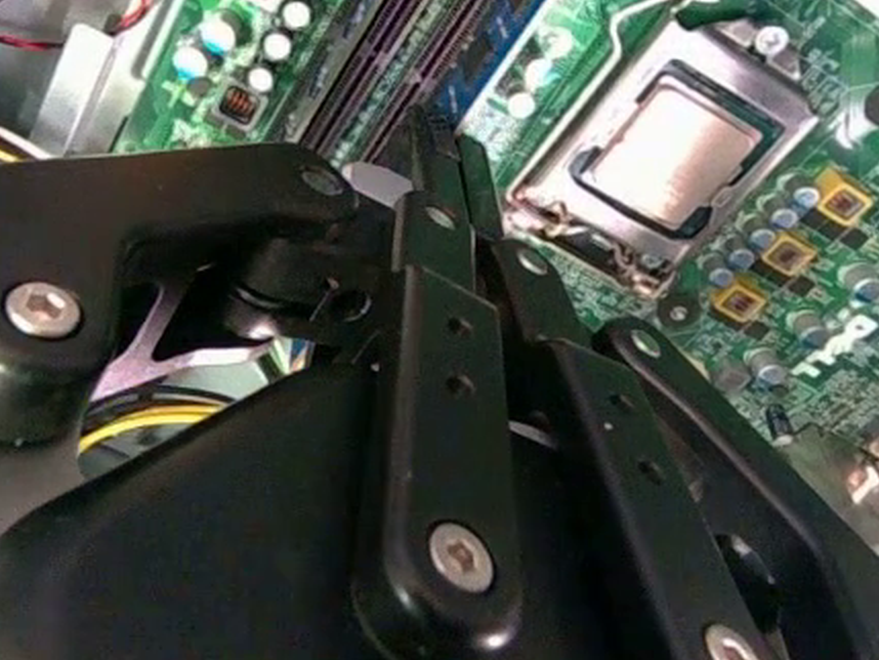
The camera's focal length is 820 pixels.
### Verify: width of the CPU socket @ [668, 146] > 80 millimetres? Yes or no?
No

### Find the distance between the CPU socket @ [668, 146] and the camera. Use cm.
About 19.4 centimetres

